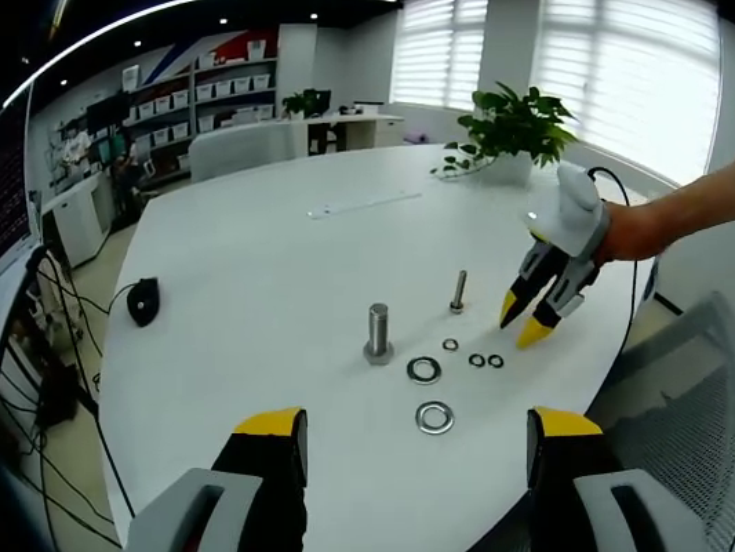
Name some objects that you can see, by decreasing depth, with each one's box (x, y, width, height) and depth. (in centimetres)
1. green potted plant: [432, 81, 144, 104], 80.9 cm
2. white office chair: [189, 123, 109, 61], 80.7 cm
3. large metal bolt: [363, 304, 30, 62], 29.4 cm

